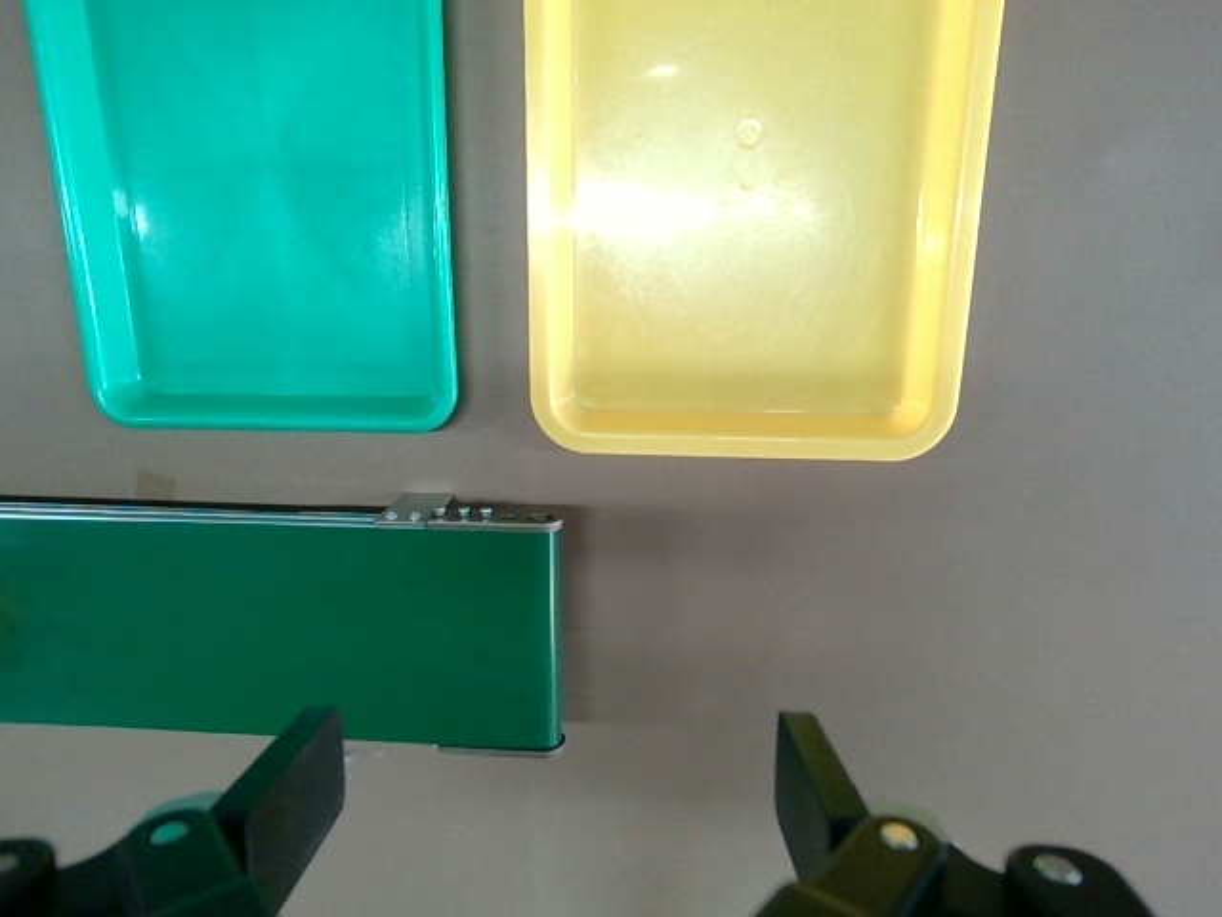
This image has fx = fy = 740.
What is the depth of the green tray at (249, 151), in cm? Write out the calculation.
Physical size ≈ 25.0 cm
Edge pixels: (62, 215), (447, 215)
Size in the image = 447 − 62 = 385 px
Depth = focal length × physical size ÷ size in the image = 740 × 25.0 ÷ 385 = 48.1 cm
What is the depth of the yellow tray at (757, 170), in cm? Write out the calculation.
Physical size ≈ 26.3 cm
Edge pixels: (529, 230), (976, 230)
Size in the image = 976 − 529 = 447 px
Depth = focal length × physical size ÷ size in the image = 740 × 26.3 ÷ 447 = 43.5 cm
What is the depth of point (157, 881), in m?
0.096
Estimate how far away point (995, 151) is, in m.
0.438
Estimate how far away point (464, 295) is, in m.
0.482
